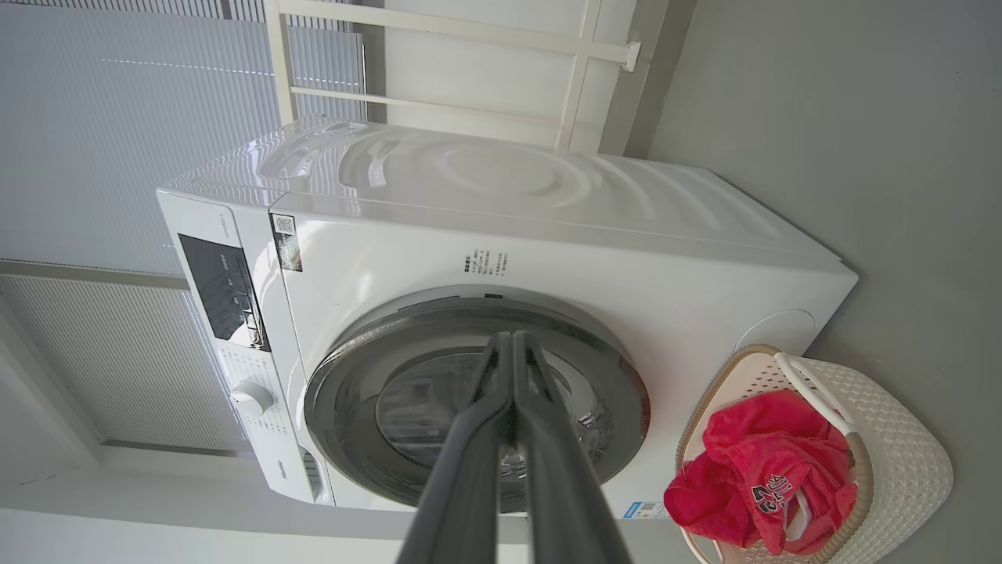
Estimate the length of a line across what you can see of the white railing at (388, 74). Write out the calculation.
Actual span ≈ 86.3 cm
Edge pixels: (275, 74), (584, 74)
Apparent span = 584 - 275 = 309 px
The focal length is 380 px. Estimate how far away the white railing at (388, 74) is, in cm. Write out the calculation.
Depth = focal length · actual span / apparent span = 380 · 86.3 / 309 = 106.1 cm
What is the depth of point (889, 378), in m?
0.401
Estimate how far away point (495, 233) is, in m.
0.404
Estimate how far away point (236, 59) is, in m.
1.112
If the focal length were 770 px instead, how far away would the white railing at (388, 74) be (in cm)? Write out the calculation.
Depth = focal length · actual span / apparent span = 770 · 86.3 / 309 = 215.1 cm
